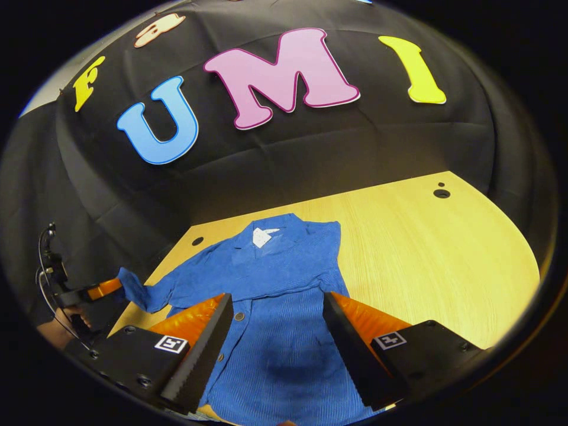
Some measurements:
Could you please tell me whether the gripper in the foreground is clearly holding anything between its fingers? Nothing clearly gripped
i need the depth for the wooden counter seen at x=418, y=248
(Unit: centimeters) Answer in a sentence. The distance from the camera to the wooden counter seen at x=418, y=248 is 30.5cm.
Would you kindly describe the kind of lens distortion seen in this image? Strong fisheye distortion
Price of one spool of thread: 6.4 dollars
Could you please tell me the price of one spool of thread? One spool of thread costs 6.4 dollars.
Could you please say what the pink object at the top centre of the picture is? It is a pink letter M on the dark cloth backdrop.
